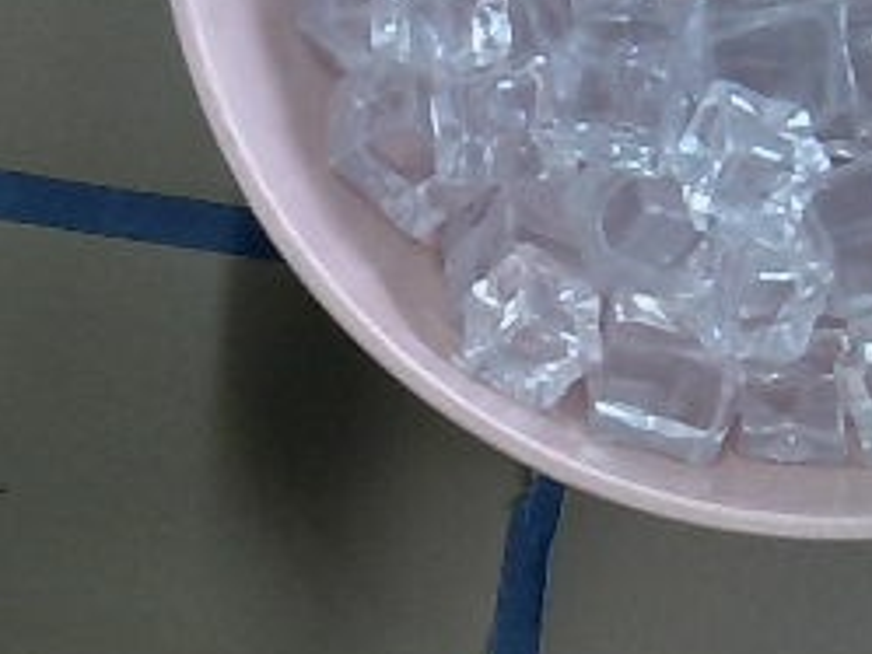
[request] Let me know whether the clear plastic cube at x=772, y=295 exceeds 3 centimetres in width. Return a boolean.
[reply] false
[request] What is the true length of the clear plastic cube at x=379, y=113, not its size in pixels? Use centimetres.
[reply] It's about 3.0 centimetres long.
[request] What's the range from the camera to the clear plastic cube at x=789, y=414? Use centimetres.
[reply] About 28.4 centimetres from the camera.
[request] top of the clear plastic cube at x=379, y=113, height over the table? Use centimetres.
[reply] Its top is 6.1 centimetres up.
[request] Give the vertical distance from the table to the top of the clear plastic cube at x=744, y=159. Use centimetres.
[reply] It reaches 6.6 centimetres.
